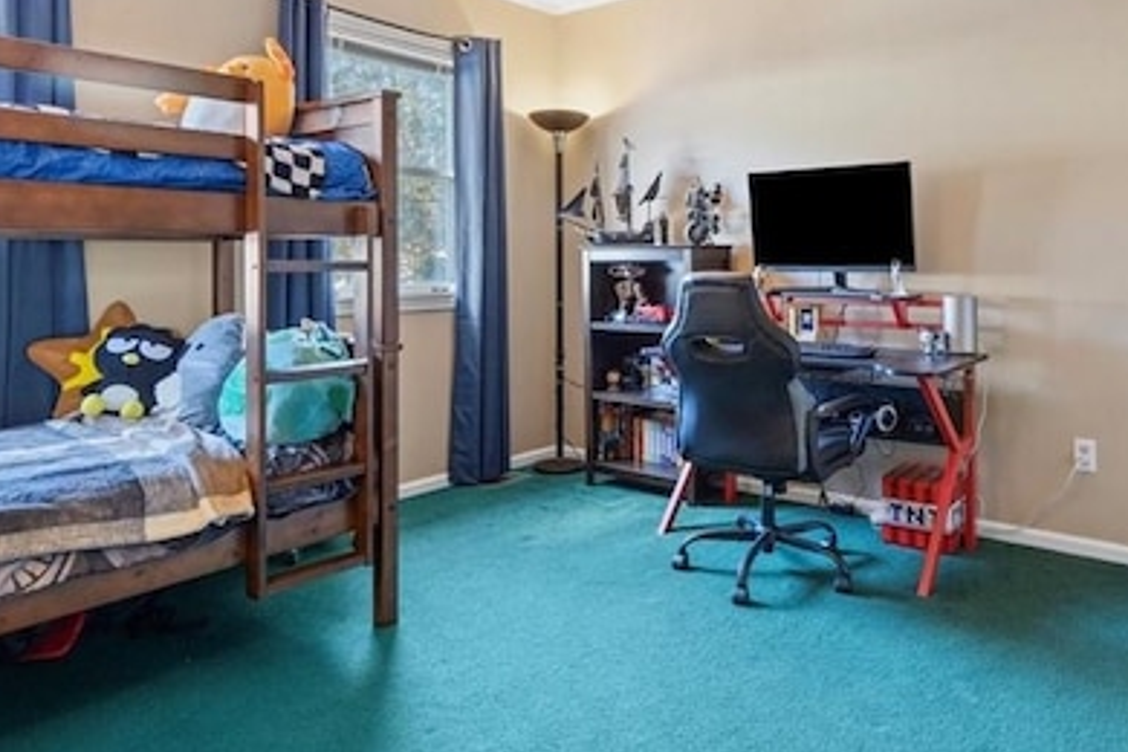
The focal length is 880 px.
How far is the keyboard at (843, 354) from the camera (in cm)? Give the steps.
Edges: (800, 351), (876, 355)
Physical size: about 29.3 cm
Apparent size = sqrt((876 - 800)^2 + (355 - 351)^2) = 76 px
Distance from the camera = focal length * physical size / apparent size = 880 * 29.3 / 76 = 339.3 cm
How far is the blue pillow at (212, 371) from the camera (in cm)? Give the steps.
Edges: (229, 313), (189, 425)
Physical size: about 36.2 cm
Apparent size = sqrt((229 - 189)^2 + (425 - 313)^2) = 119 px
Distance from the camera = focal length * physical size / apparent size = 880 * 36.2 / 119 = 267.7 cm
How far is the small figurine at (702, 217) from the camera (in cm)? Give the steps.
Edges: (705, 184), (703, 244)
Physical size: about 28.5 cm
Apparent size = sqrt((705 - 703)^2 + (244 - 184)^2) = 60 px
Distance from the camera = focal length * physical size / apparent size = 880 * 28.5 / 60 = 418.0 cm
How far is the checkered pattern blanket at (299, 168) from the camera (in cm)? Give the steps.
Edges: (264, 168), (327, 168)
Physical size: about 17.4 cm
Apparent size = 327 - 264 = 63 px
Distance from the camera = focal length * physical size / apparent size = 880 * 17.4 / 63 = 243.0 cm
